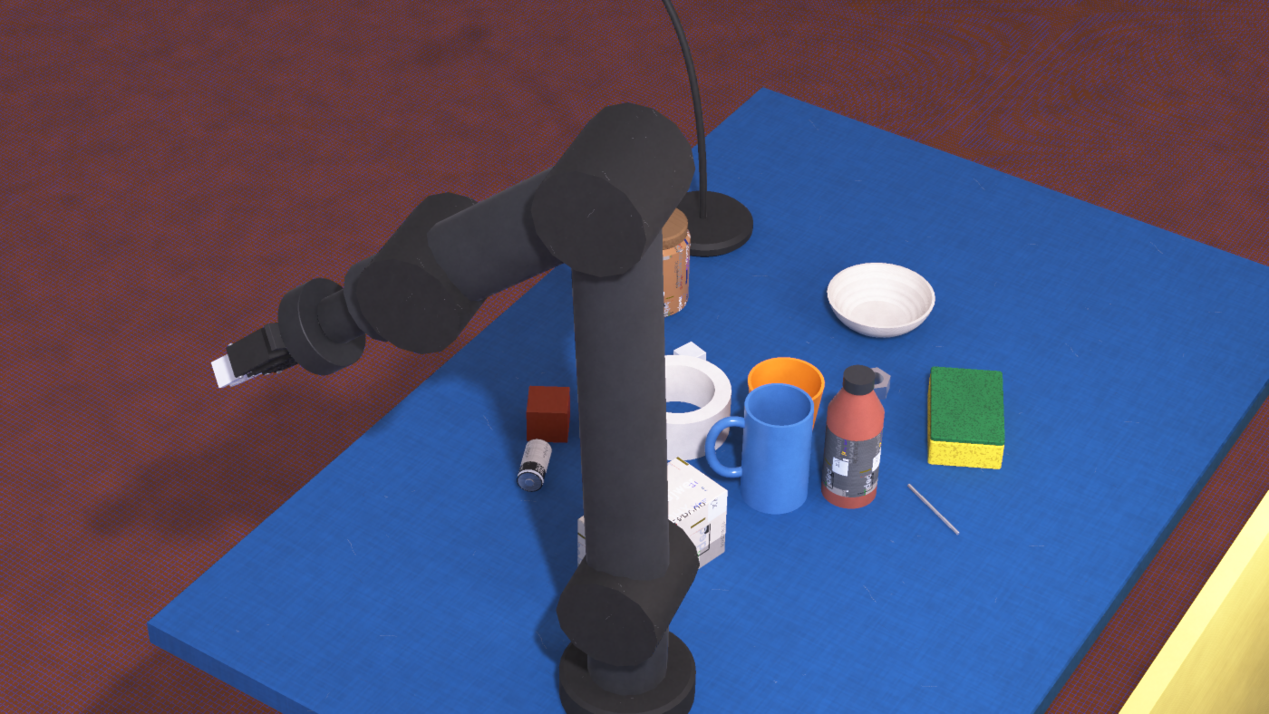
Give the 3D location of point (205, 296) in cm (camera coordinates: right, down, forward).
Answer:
(-70.3, -9.9, 391.9)

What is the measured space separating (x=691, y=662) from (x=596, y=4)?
2.716 metres

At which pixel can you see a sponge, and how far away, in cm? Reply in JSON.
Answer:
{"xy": [965, 418], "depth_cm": 238.2}

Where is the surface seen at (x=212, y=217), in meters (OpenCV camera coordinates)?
(-0.722, -0.238, 4.091)

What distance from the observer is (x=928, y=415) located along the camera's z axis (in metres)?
2.423

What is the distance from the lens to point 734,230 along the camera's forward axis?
265.8 centimetres

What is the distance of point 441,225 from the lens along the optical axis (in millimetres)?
1907

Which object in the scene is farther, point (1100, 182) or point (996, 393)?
point (1100, 182)

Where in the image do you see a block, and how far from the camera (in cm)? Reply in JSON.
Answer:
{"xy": [548, 413], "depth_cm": 237.7}

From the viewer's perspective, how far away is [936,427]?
2371 mm

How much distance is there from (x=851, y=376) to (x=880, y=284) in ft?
1.147

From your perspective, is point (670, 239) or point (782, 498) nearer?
point (782, 498)

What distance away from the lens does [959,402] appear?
7.876ft

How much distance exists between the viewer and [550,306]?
2.576 metres

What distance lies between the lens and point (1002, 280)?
103.26 inches

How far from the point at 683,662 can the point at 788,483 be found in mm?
257

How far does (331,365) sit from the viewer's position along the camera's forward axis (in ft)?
6.576

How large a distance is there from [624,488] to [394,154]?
2392 millimetres

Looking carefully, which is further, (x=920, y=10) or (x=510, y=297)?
(x=920, y=10)
